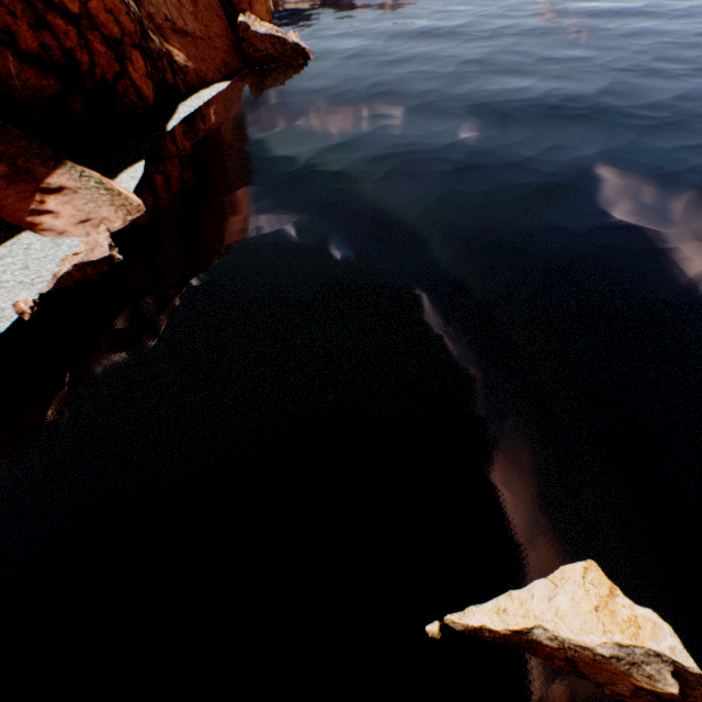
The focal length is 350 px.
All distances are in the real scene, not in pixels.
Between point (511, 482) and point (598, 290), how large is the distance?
705 cm

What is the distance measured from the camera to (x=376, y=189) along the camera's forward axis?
1484 centimetres

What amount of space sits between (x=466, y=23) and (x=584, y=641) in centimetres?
4620

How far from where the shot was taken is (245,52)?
1019 inches

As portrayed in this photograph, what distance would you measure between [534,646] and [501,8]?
178 ft

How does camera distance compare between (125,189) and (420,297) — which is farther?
(125,189)

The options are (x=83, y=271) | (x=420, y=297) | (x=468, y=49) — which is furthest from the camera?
(x=468, y=49)

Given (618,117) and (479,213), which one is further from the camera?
(618,117)

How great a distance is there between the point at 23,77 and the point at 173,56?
9245mm

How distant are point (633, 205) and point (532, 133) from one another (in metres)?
7.20

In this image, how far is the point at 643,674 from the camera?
4.93 metres

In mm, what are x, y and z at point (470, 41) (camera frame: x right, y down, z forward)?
(10034, -26126, 29594)

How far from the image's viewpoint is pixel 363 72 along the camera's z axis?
25.0 m

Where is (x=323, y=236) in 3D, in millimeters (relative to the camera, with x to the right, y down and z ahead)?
(-1023, -4192, 12836)

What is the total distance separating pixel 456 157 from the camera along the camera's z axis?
642 inches

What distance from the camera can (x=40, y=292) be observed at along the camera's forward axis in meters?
11.4

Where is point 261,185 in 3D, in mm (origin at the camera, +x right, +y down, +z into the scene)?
(-3910, -7220, 15352)

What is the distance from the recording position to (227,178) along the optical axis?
52.1 feet

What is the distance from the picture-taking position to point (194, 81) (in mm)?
22828

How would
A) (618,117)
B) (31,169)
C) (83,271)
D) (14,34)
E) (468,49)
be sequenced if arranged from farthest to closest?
1. (468,49)
2. (618,117)
3. (14,34)
4. (31,169)
5. (83,271)

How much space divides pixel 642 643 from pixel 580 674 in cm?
105

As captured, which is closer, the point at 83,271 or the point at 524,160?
the point at 83,271

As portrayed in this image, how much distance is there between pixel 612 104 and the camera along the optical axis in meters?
19.6
